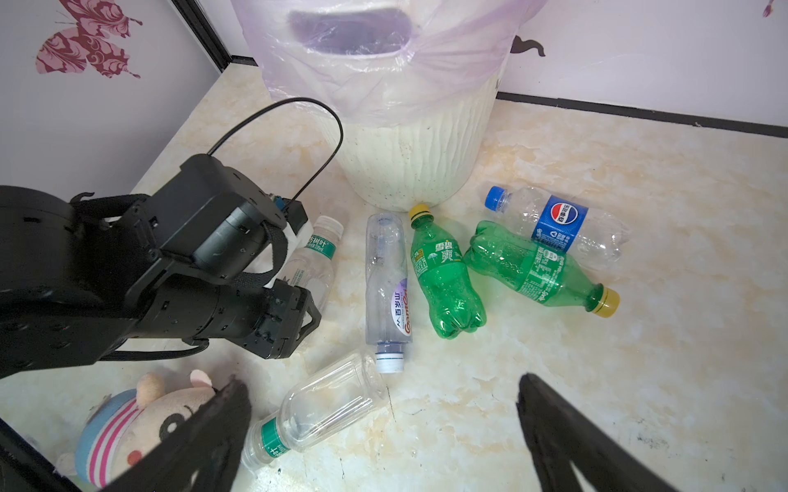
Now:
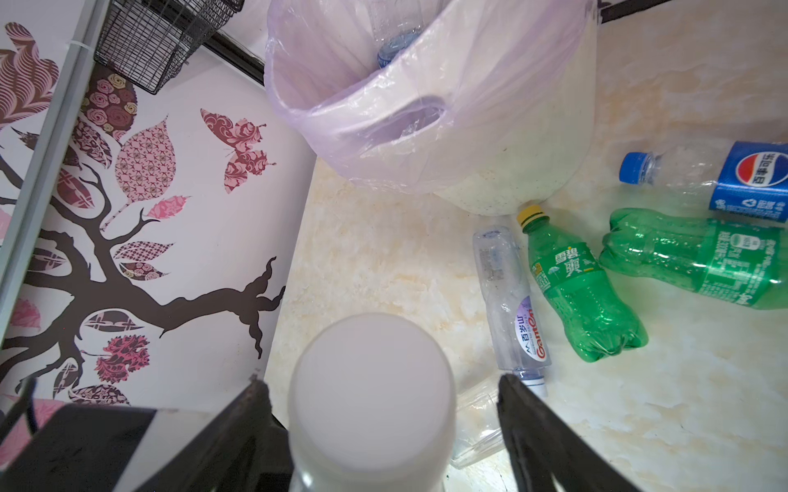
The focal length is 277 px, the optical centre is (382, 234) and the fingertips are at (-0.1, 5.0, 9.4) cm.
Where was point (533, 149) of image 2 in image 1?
[444, 144]
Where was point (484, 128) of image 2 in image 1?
[428, 86]
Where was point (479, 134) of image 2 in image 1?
[422, 90]
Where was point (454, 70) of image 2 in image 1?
[432, 1]
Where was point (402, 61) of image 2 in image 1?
out of view
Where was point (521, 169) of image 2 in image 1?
[429, 160]
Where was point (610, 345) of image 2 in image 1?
[463, 322]
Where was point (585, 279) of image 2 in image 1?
[454, 267]
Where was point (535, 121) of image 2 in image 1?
[455, 115]
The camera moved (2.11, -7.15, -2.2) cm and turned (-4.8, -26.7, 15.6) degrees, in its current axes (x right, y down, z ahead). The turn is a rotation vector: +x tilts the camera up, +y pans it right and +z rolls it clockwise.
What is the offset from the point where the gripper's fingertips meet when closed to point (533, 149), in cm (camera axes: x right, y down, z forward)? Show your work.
Same point in image 1: (444, 144)
Lens distortion: small
Corrected for the turn = (444, 144) rotated by (4.8, 26.7, -15.6) degrees = (571, 55)
Disparity in y = 55 - 149 = -94 px
Pixels from centre = 55 - 234 = -179 px
Depth = (focal length × move down - pixels from centre × move ahead) / disparity = (277 × (-7.15) - (-179) × (-2.2)) / (-94) = (-1980.55 - 393.8) / (-94) = -2374.35 / (-94) = 25.3 cm
Right of the camera ≈ 13.9 cm
Down from the camera ≈ -7.2 cm
From the fingertips = (right, down, depth) - fingertips = (13.9, -7.2, 25.3) - (-0.1, 5.0, 9.4) = (14.0, -12.2, 15.9) cm
Is that point where the fingertips would close? no
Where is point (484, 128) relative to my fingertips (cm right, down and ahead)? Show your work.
Same point in image 1: (428, 86)
Lens distortion: small
Corrected for the turn = (428, 86) rotated by (4.8, 26.7, -15.6) degrees = (528, -5)
Disparity in y = -5 - 128 = -133 px
Pixels from centre = -5 - 234 = -239 px
Depth = (focal length × move down - pixels from centre × move ahead) / disparity = (277 × (-7.15) - (-239) × (-2.2)) / (-133) = (-1980.55 - 525.8) / (-133) = -2506.35 / (-133) = 18.8 cm
Right of the camera ≈ 7.0 cm
Down from the camera ≈ -6.8 cm
From the fingertips = (right, down, depth) - fingertips = (7.0, -6.8, 18.8) - (-0.1, 5.0, 9.4) = (7.1, -11.8, 9.4) cm
Is that point where the fingertips would close? no
